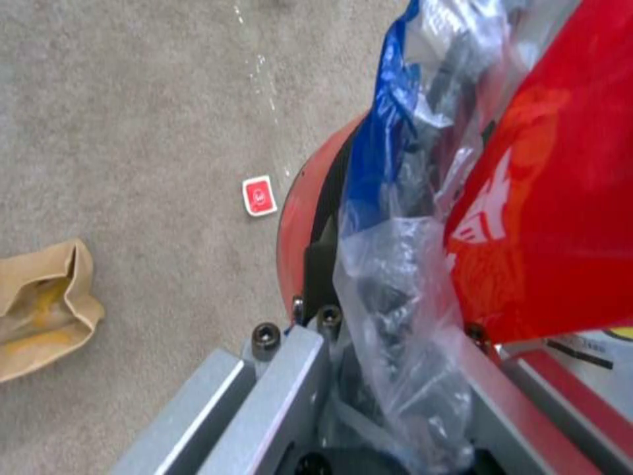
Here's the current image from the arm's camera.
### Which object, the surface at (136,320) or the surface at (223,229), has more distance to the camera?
the surface at (223,229)

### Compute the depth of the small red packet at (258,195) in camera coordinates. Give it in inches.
20.7 in

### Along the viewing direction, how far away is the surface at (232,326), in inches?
18.7 in

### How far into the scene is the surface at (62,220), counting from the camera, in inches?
16.5 in

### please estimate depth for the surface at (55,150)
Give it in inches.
17.0 in

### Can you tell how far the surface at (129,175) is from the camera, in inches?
18.2 in

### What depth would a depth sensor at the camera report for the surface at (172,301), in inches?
17.7 in

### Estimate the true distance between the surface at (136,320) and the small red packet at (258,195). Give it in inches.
8.7 in

